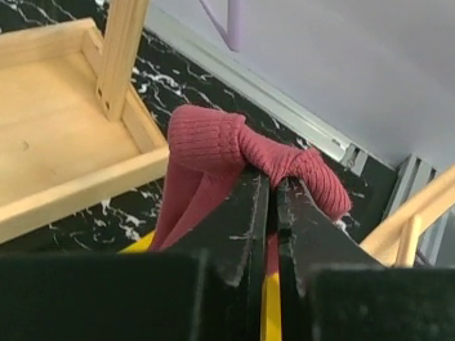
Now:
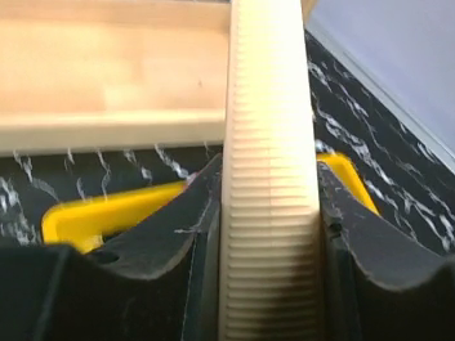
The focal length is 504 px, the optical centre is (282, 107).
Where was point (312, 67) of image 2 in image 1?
[162, 78]
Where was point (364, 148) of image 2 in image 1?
hidden
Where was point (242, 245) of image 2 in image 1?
moved
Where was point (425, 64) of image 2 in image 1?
[288, 44]
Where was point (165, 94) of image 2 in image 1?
out of view
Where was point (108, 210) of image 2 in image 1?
out of view
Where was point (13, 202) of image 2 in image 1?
out of view
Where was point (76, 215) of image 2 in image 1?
out of view
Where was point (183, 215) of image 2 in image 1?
on the gripper
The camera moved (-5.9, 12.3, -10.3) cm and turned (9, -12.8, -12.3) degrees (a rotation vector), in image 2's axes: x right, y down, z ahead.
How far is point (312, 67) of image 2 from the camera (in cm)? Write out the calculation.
Same point in image 1: (162, 78)
Lens distortion: small
Corrected for the turn = (162, 78) rotated by (-9, 12.8, 12.3) degrees = (276, 144)
Shift in y = 144 - 67 = 77 px
Pixels from centre = 144 - 107 = 37 px
Depth = (focal length * move down - pixels from centre * move ahead) / shift = (504 * 12.3 - 37 * (-10.3)) / 77 = (6199.2 - (-381.1)) / 77 = 6580.3 / 77 = 85.5 cm
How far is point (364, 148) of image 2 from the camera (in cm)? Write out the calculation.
Same point in image 1: hidden, so can't triangulate
Depth by eye ~ 77.4 cm
